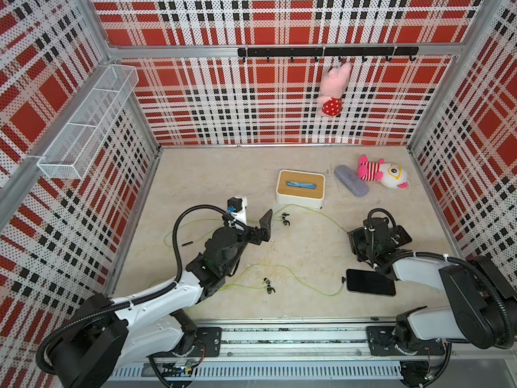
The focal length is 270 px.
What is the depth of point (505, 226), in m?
0.784
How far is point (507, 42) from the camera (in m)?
0.774
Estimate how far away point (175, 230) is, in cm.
66.4
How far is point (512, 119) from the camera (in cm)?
75.6
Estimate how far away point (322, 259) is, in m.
0.907
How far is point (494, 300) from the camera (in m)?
0.417
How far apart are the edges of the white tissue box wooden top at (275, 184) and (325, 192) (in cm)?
18.7
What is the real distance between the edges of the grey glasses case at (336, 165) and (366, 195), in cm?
17.4
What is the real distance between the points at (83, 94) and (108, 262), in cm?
55.4
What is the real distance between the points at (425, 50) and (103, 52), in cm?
106.2
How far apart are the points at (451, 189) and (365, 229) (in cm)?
49.7
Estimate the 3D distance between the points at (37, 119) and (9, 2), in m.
0.251
